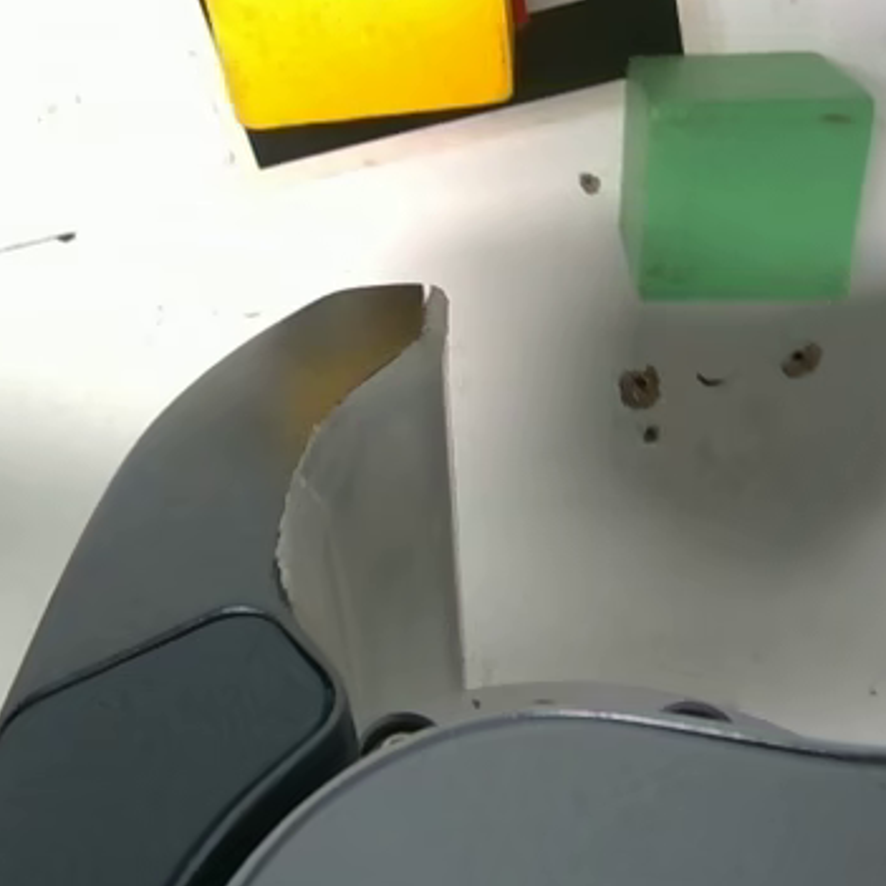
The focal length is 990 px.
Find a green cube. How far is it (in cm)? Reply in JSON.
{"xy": [748, 145], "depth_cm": 17.7}
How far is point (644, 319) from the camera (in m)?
0.241
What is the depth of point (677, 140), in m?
0.177
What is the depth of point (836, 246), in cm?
18.6
